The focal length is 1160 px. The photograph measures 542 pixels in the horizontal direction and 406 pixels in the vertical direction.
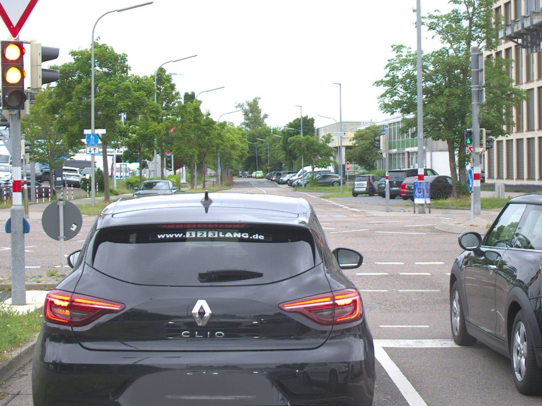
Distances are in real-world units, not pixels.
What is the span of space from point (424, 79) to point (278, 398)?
5319 centimetres

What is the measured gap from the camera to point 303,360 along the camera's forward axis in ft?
17.5

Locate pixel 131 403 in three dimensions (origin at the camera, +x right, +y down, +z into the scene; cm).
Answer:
(-64, 92, 535)

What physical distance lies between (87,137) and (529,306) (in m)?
50.4

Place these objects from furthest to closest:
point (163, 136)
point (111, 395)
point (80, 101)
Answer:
point (163, 136) → point (80, 101) → point (111, 395)

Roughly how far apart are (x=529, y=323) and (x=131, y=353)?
3600mm

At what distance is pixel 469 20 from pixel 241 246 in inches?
2119

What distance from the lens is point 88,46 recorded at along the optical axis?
183ft

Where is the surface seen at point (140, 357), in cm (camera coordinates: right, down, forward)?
(-61, 72, 545)

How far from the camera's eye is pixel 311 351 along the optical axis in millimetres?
5412

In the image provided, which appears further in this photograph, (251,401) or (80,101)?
(80,101)

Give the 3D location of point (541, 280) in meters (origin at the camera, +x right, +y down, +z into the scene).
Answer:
(1.80, 0.51, 7.72)

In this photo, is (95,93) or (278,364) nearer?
(278,364)

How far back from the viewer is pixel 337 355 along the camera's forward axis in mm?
5320

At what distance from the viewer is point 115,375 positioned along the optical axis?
17.4 feet

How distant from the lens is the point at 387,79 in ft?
190

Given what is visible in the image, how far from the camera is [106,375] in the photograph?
5301mm

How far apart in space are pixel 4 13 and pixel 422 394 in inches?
305

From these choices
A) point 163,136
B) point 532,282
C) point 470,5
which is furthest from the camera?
point 163,136

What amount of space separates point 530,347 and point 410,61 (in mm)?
49763

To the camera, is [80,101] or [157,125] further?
[157,125]

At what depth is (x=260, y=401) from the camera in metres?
5.36

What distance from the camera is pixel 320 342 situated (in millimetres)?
5423
